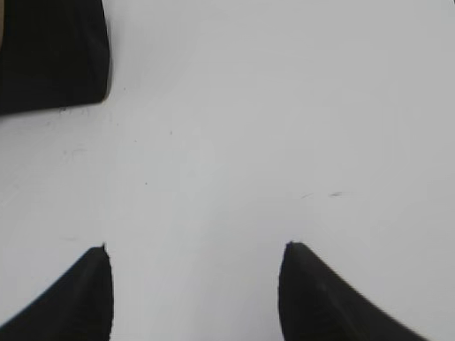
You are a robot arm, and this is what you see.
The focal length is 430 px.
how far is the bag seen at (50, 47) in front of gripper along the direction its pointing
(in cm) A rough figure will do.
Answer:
33
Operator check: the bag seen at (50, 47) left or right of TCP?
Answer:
left
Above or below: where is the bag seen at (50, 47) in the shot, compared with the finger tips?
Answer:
above
